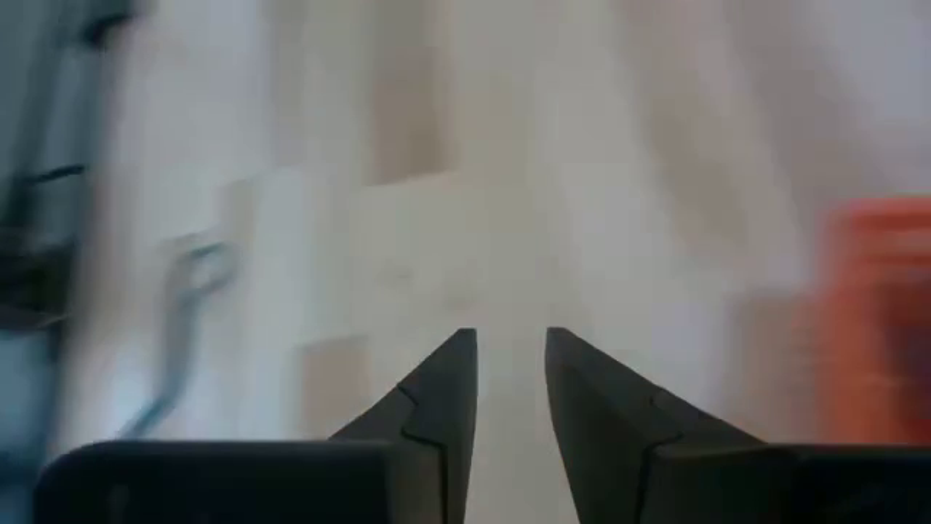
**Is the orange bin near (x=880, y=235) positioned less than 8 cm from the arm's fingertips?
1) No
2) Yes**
1

